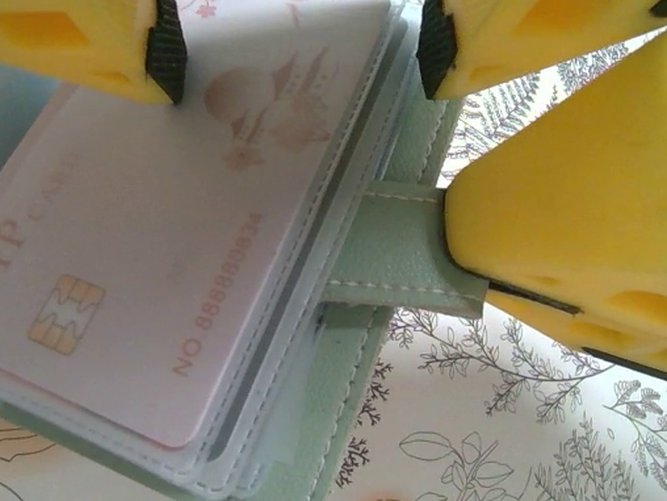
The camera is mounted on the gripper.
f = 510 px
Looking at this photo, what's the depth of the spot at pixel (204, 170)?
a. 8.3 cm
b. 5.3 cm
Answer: a. 8.3 cm
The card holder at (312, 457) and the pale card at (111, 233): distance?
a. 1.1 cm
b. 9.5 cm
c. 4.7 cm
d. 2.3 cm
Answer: c. 4.7 cm
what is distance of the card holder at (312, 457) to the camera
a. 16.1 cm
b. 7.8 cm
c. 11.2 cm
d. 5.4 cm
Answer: b. 7.8 cm
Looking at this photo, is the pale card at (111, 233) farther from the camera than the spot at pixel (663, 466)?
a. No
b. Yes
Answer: a. No
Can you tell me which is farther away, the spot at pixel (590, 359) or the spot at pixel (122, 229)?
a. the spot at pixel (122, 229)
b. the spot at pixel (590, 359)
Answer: b. the spot at pixel (590, 359)
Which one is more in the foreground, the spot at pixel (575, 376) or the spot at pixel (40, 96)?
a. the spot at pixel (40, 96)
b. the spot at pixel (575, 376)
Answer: a. the spot at pixel (40, 96)
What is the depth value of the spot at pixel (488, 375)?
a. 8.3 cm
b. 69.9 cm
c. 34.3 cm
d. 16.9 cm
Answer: d. 16.9 cm
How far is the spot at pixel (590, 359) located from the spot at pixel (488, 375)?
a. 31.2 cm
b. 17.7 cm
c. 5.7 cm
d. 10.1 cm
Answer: c. 5.7 cm
